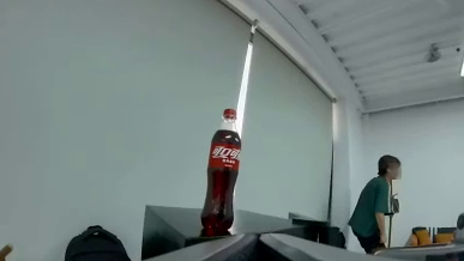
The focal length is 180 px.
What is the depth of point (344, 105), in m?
2.69
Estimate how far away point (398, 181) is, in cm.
272.0
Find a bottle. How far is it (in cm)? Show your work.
Position in the image: (223, 174)
Edge pixels: (206, 171), (237, 174)
Span in the image = √((237 - 206)² + (174 - 171)²) = 31 px
Actual span ≈ 5.9 cm
Depth = focal length × actual span / span in the image = 180 × 5.9 / 31 = 34.3 cm
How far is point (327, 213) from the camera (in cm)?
233.4
